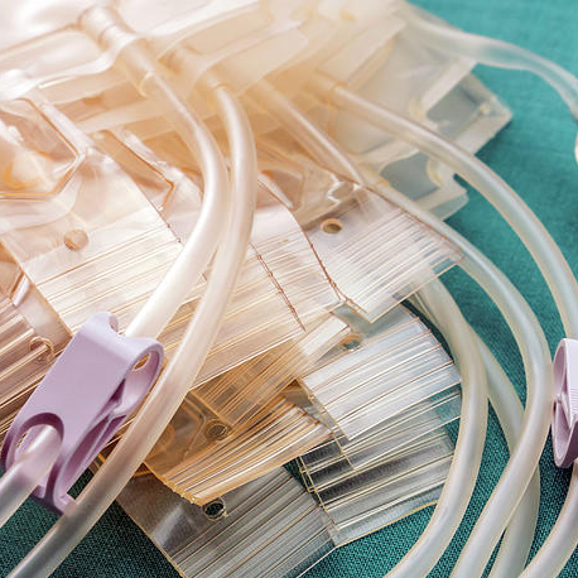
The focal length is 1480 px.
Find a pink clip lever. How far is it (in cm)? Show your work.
Location: (85, 401)
Edge pixels: (34, 495), (125, 338)
Apparent size = sqrt((125 - 34)^2 + (495 - 338)^2) = 181 px
True size: about 2.8 cm
Depth = focal length * true size / apparent size = 1480 * 2.8 / 181 = 22.9 cm
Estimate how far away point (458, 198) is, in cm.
32.1
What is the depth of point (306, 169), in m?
0.300
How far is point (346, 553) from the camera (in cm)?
26.0
